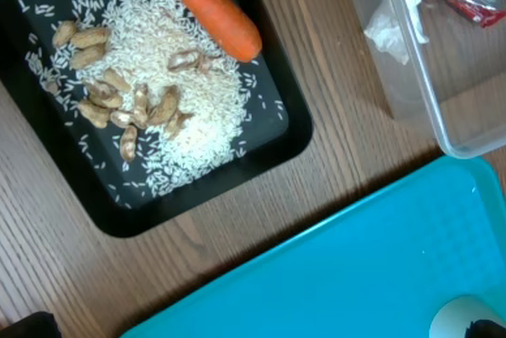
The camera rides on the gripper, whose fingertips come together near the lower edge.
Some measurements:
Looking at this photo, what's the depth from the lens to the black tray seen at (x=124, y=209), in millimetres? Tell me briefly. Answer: 359 millimetres.
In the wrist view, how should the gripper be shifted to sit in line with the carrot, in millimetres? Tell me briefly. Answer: About 26 millimetres to the left and 43 millimetres up.
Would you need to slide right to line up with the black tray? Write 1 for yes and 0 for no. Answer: 0
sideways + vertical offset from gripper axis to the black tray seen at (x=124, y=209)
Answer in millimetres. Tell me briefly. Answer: Go 118 millimetres to the left and 103 millimetres down.
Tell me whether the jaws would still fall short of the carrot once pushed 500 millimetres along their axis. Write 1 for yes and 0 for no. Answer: 0
